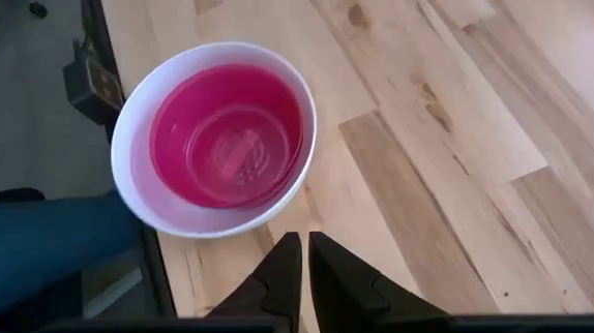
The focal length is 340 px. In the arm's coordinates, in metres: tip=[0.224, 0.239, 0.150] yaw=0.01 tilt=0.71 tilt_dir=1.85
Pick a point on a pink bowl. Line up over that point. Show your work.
Pink bowl: pixel (230, 135)
Where the gripper would land: (338, 278)
Offset right in the image ≈ -0.087 m
Offset up in the image ≈ 0.123 m
Image right, in the arm's axes = (cos(yaw), sin(yaw)) = (cos(0.01), sin(0.01)) = (1.000, 0.010)
Image up, in the arm's axes = (-sin(yaw), cos(yaw)) = (-0.010, 1.000)
Move = offset right × image right + offset up × image up = -0.087 × (1.000, 0.010) + 0.123 × (-0.010, 1.000) = (-0.088, 0.122) m
Goal = tip + move = (0.224, 0.239) + (-0.088, 0.122) = (0.136, 0.361) m
Length of the move = √((-0.088)² + 0.122²) = 0.150 m
Already lined up (within 0.02 m)? 0.150 ≥ 0.02, so no
